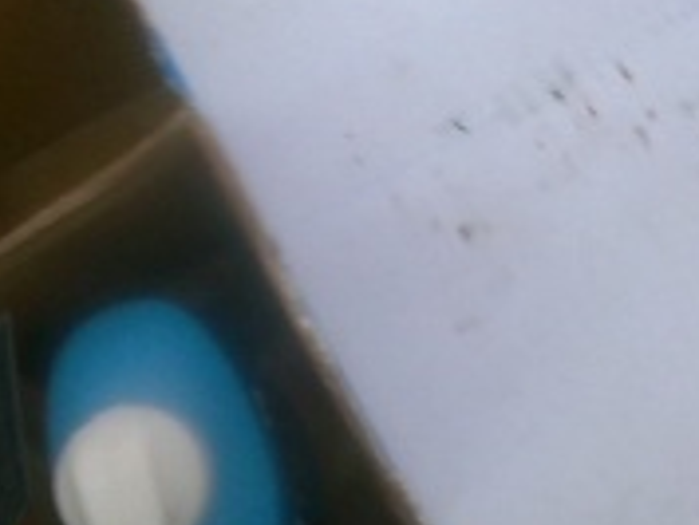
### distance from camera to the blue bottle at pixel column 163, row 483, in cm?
17.1

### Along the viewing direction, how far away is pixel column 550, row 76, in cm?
39.9

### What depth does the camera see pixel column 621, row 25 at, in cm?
40.2

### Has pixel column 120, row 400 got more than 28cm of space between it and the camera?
No.

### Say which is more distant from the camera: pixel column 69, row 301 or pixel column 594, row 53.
pixel column 594, row 53

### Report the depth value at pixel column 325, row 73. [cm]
40.2

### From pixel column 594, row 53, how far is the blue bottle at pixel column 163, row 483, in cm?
30.7

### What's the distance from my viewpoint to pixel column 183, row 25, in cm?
40.9

